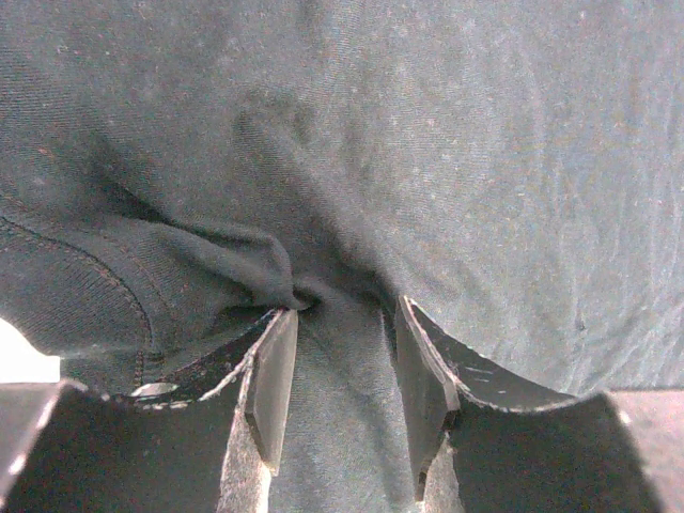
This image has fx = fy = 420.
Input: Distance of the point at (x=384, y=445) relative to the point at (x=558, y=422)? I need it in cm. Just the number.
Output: 15.8
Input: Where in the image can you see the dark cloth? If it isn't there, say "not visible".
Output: (x=450, y=139)
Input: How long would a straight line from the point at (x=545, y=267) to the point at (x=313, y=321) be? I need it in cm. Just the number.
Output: 13.4
